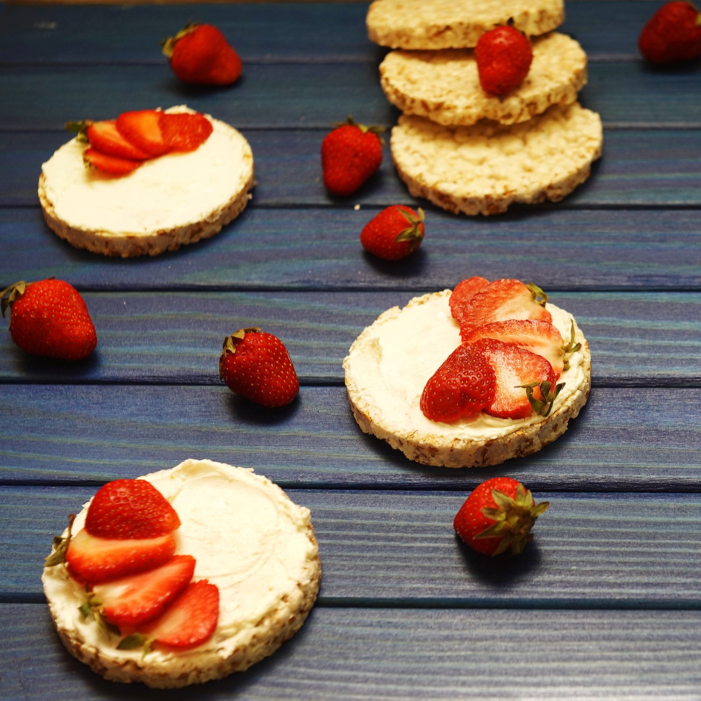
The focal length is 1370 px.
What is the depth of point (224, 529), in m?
0.464
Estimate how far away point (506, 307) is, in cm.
51.8
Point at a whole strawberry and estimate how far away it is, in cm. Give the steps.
Location: (497, 517)
Edges: (459, 535), (547, 501)
Apparent size = √((547 − 459)² + (535 − 501)²) = 94 px
Actual size ≈ 3.1 cm
Distance = focal length × actual size ÷ apparent size = 1370 × 3.1 ÷ 94 = 45.2 cm
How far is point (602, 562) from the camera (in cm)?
46.5
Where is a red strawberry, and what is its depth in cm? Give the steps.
Location: (115, 556)
Edges: (66, 561), (174, 549)
Apparent size = √((174 − 66)² + (561 − 549)²) = 109 px
Actual size ≈ 3.5 cm
Distance = focal length × actual size ÷ apparent size = 1370 × 3.5 ÷ 109 = 44.0 cm
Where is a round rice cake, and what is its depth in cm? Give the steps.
Location: (224, 556)
Edges: (88, 664), (308, 510)
Apparent size = √((308 − 88)² + (664 − 510)²) = 269 px
Actual size ≈ 8.8 cm
Distance = focal length × actual size ÷ apparent size = 1370 × 8.8 ÷ 269 = 44.8 cm
